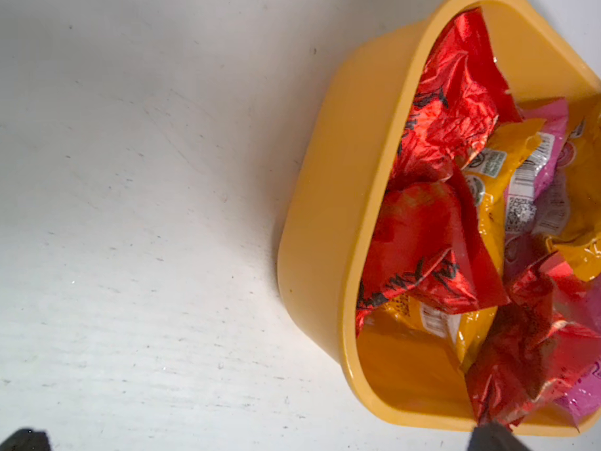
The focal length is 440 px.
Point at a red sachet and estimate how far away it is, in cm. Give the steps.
Location: (542, 348)
Edges: (472, 404), (585, 290)
Apparent size = sqrt((585 - 472)^2 + (404 - 290)^2) = 161 px
Actual size: about 7.0 cm
Depth = focal length * actual size / apparent size = 440 * 7.0 / 161 = 19.1 cm
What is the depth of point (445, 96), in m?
0.18
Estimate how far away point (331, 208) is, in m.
0.16
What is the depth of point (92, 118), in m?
0.16
